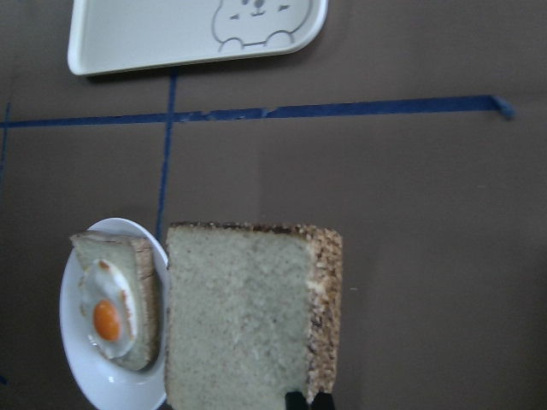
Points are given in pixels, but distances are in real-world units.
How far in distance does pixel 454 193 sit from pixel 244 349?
0.19 metres

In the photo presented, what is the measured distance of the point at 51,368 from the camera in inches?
20.64

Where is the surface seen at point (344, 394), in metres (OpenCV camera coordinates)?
(0.052, 0.143, 0.296)

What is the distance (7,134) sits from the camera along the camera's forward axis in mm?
650

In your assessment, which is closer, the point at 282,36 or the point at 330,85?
the point at 330,85

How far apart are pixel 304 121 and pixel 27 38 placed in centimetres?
55.6

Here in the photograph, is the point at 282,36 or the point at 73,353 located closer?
the point at 282,36

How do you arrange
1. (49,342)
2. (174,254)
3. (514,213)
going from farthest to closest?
(49,342) > (514,213) > (174,254)

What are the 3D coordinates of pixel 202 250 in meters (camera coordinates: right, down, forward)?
(-0.027, 0.017, 0.147)

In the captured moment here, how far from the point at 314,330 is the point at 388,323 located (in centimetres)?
17.7

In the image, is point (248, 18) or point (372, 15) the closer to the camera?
point (372, 15)

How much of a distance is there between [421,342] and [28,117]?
63.2 centimetres

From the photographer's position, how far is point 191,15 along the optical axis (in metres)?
0.41

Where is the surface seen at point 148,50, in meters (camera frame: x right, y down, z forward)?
(-0.144, -0.174, 0.450)

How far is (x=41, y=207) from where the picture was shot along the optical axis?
56.9 centimetres

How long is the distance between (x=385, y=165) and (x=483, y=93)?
7.8 cm

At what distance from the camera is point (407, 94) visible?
0.28 m

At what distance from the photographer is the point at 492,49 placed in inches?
10.08

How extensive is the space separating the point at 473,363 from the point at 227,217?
227 mm

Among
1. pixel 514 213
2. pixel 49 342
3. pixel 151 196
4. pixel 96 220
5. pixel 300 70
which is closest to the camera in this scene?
pixel 514 213

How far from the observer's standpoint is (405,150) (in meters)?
0.28

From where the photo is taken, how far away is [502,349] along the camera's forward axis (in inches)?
9.52

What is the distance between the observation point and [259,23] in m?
0.36
